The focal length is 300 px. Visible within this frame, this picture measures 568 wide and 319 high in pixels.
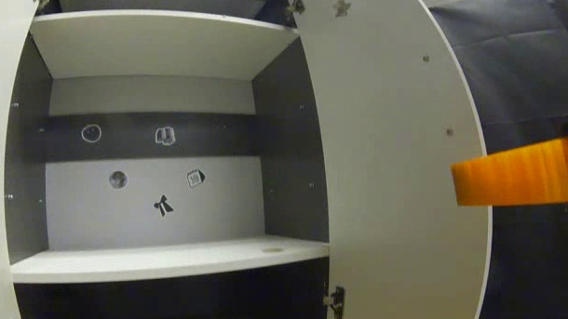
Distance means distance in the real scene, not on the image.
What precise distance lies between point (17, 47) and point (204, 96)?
1.518 feet

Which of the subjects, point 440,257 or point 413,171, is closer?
point 440,257

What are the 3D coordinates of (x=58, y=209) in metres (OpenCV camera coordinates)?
(-0.469, 0.108, 0.486)

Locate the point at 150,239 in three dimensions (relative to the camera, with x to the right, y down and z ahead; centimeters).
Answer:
(-28.4, 19.4, 57.0)

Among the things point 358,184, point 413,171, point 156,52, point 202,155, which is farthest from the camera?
point 202,155

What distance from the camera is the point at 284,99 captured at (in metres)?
0.626

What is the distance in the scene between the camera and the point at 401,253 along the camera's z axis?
1.116 ft

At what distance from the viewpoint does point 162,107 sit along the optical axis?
0.644 metres

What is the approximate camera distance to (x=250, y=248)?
1.601ft

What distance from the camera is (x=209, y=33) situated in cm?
52.4

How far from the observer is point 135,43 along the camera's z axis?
19.79 inches

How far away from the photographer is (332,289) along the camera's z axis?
435mm

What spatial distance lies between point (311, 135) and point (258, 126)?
0.769 ft

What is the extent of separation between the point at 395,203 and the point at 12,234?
1.746ft

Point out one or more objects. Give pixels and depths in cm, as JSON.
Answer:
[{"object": "tall white two-door cabinet", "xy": [166, 143], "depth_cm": 63.0}]

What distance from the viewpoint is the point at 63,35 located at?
0.399 metres

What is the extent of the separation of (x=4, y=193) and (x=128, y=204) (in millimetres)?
307

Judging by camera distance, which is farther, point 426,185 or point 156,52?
point 156,52
